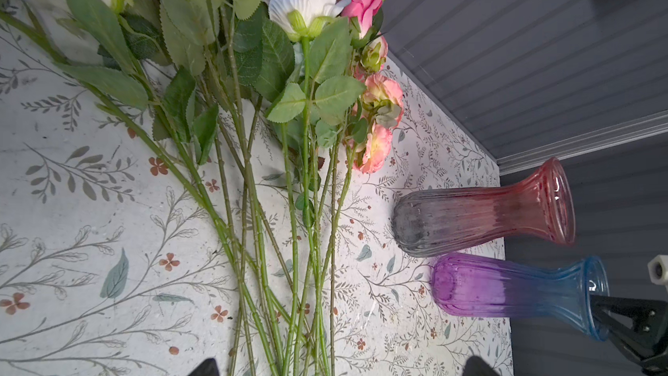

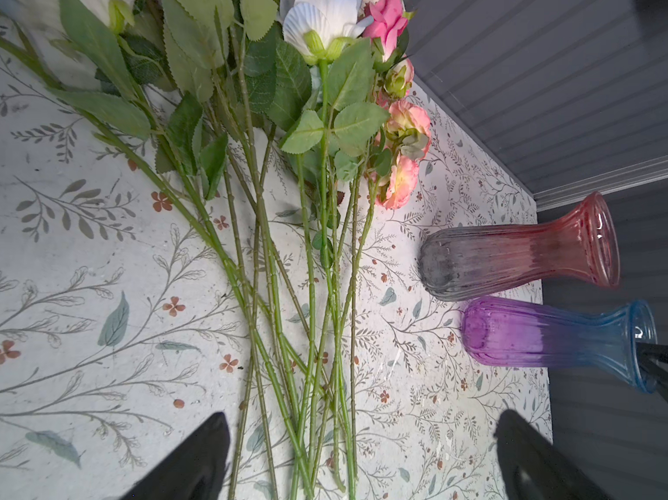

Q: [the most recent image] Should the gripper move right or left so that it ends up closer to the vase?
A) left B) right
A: B
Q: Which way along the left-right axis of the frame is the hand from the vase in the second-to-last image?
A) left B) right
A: A
